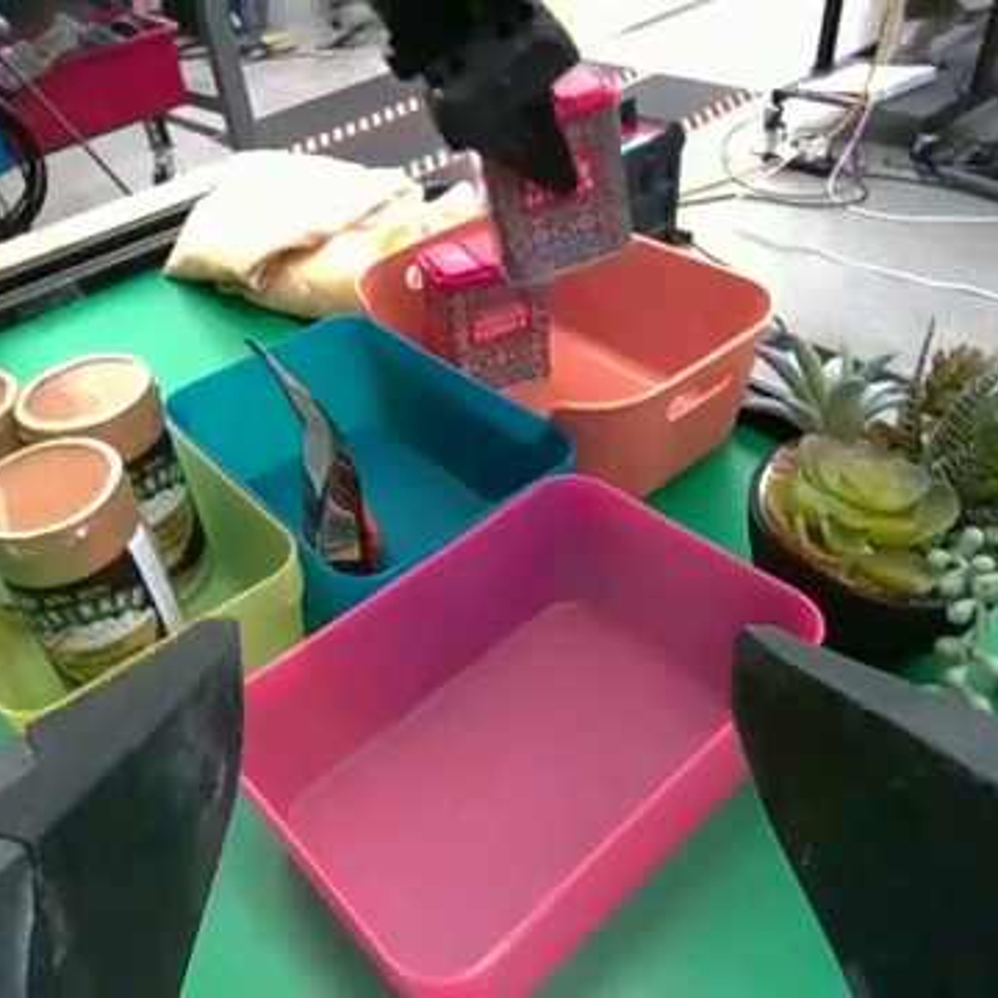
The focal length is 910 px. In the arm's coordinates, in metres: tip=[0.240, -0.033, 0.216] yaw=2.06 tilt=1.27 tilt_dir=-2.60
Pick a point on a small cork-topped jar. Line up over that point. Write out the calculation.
Small cork-topped jar: at (56, 525)
Going straight down, the gripper lands: below the image
Gap right in the image ≈ -0.150 m
Gap up in the image ≈ 0.168 m
Image right, in the arm's axes = (cos(yaw), sin(yaw)) = (cos(2.06), sin(2.06)) = (-0.470, 0.883)
Image up, in the arm's axes = (-sin(yaw), cos(yaw)) = (-0.883, -0.470)
Move = gap right × image right + gap up × image up = -0.150 × (-0.470, 0.883) + 0.168 × (-0.883, -0.470) = (-0.078, -0.211) m
Target = tip + move = (0.240, -0.033) + (-0.078, -0.211) = (0.162, -0.244) m
Distance to move = √((-0.078)² + (-0.211)²) = 0.225 m
Lined up before the move (within 0.02 m)? 0.225 ≥ 0.02, so no
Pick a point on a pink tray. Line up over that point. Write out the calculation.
Pink tray: at (494, 758)
Going straight down, the gripper lands: below the image
Gap right in the image ≈ -0.009 m
Gap up in the image ≈ 0.140 m
Image right, in the arm's axes = (cos(yaw), sin(yaw)) = (cos(2.06), sin(2.06)) = (-0.470, 0.883)
Image up, in the arm's axes = (-sin(yaw), cos(yaw)) = (-0.883, -0.470)
Move = gap right × image right + gap up × image up = -0.009 × (-0.470, 0.883) + 0.140 × (-0.883, -0.470) = (-0.119, -0.074) m
Target = tip + move = (0.240, -0.033) + (-0.119, -0.074) = (0.121, -0.107) m
Distance to move = √((-0.119)² + (-0.074)²) = 0.140 m
Lined up before the move (within 0.02 m)? 0.140 ≥ 0.02, so no
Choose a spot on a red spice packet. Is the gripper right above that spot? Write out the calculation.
Red spice packet: at (339, 530)
Going straight down, the gripper lands: below the image
Gap right in the image ≈ -0.068 m
Gap up in the image ≈ 0.232 m
Image right, in the arm's axes = (cos(yaw), sin(yaw)) = (cos(2.06), sin(2.06)) = (-0.470, 0.883)
Image up, in the arm's axes = (-sin(yaw), cos(yaw)) = (-0.883, -0.470)
Move = gap right × image right + gap up × image up = -0.068 × (-0.470, 0.883) + 0.232 × (-0.883, -0.470) = (-0.173, -0.169) m
Target = tip + move = (0.240, -0.033) + (-0.173, -0.169) = (0.067, -0.202) m
Distance to move = √((-0.173)² + (-0.169)²) = 0.242 m
Lined up (within 0.02 m)? 0.242 ≥ 0.02, so no
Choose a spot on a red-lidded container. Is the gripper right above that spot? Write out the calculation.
Red-lidded container: at (489, 314)
Going straight down, the gripper lands: below the image
Gap right in the image ≈ 0.011 m
Gap up in the image ≈ 0.382 m
Image right, in the arm's axes = (cos(yaw), sin(yaw)) = (cos(2.06), sin(2.06)) = (-0.470, 0.883)
Image up, in the arm's axes = (-sin(yaw), cos(yaw)) = (-0.883, -0.470)
Move = gap right × image right + gap up × image up = 0.011 × (-0.470, 0.883) + 0.382 × (-0.883, -0.470) = (-0.342, -0.170) m
Target = tip + move = (0.240, -0.033) + (-0.342, -0.170) = (-0.102, -0.203) m
Distance to move = √((-0.342)² + (-0.170)²) = 0.382 m
Lined up (within 0.02 m)? 0.382 ≥ 0.02, so no
